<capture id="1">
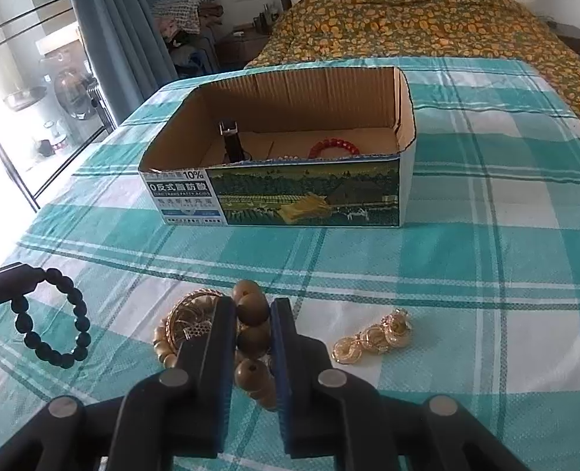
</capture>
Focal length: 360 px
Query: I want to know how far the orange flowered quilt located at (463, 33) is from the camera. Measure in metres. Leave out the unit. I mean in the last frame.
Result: 1.56
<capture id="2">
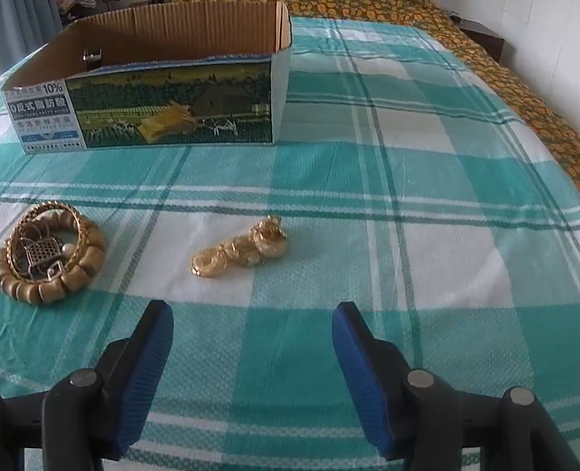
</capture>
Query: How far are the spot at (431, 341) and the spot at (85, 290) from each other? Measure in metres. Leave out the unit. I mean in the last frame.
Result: 0.21
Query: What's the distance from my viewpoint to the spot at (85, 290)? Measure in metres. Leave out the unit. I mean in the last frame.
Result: 0.20
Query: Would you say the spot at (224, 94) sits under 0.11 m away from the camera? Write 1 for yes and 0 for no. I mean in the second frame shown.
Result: 0
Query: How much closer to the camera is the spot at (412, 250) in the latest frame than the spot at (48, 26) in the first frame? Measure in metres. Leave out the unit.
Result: 1.70
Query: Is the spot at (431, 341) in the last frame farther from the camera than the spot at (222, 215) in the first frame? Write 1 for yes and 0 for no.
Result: 0
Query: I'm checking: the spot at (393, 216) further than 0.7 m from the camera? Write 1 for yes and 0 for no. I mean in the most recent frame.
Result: 0
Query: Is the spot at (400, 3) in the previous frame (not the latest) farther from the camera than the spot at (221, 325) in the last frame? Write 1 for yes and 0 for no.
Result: 1
